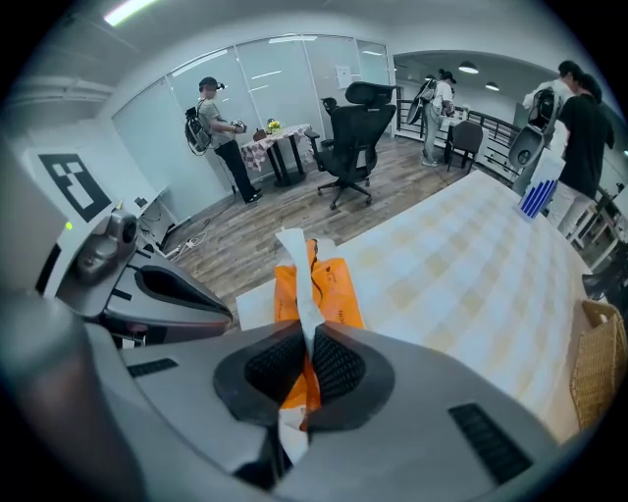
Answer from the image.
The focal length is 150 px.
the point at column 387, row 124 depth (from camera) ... 0.797 meters
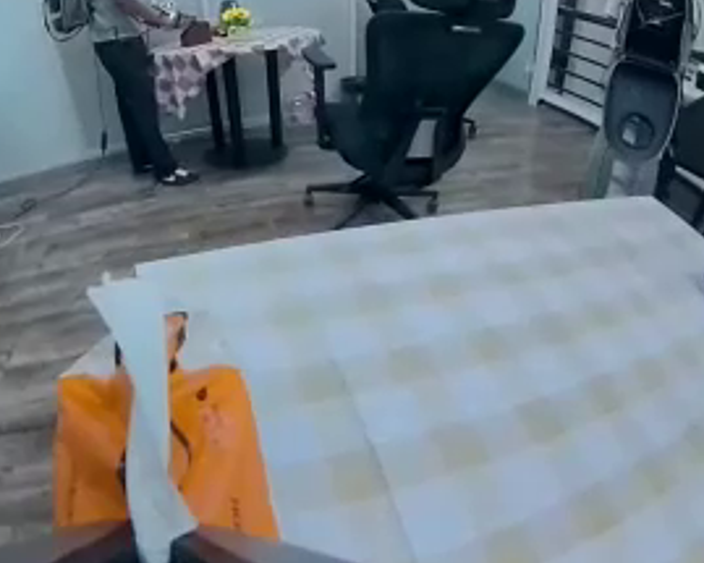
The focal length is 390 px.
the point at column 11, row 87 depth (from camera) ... 1.808 meters
